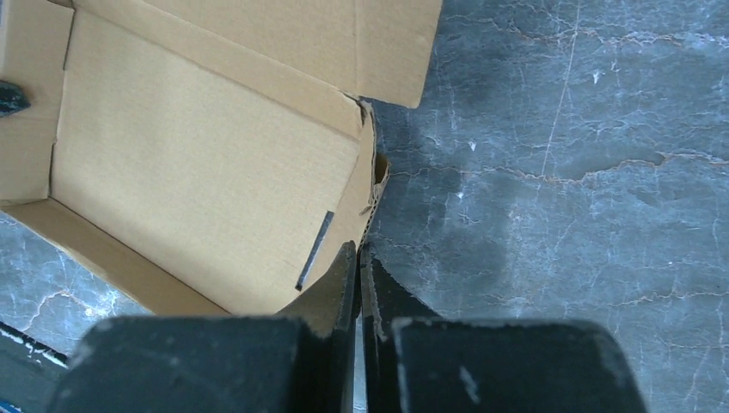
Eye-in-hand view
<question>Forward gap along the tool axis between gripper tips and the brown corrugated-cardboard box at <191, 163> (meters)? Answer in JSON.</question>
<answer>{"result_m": 0.075}</answer>
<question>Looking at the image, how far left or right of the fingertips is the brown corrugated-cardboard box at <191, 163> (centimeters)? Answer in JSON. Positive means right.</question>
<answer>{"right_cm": -9.8}</answer>
